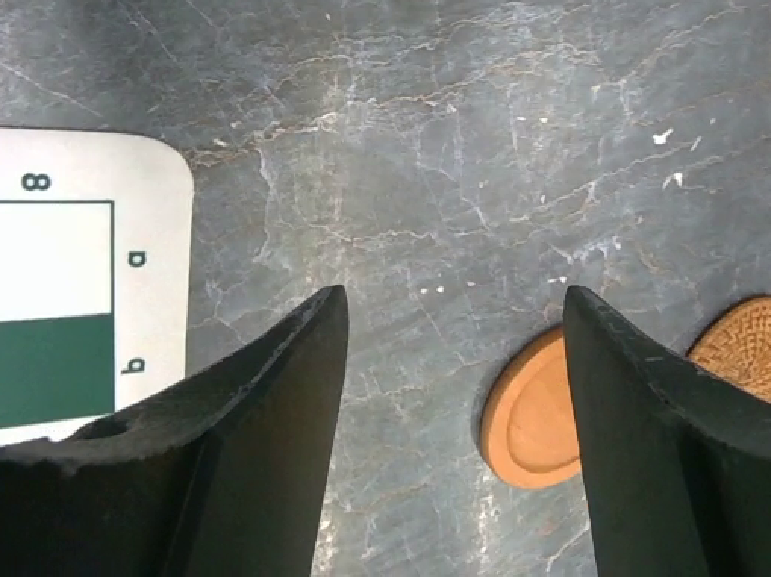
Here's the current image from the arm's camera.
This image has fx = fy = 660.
1. In this wrist-cam shot, is the orange coaster at column 526, row 426 on the left or the right side of the fingers? Answer in JSON.
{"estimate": "right"}
2. Robot self-check: advance 0.02 metres in gripper direction; still short of the orange coaster at column 526, row 426? Answer in JSON.
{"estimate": true}
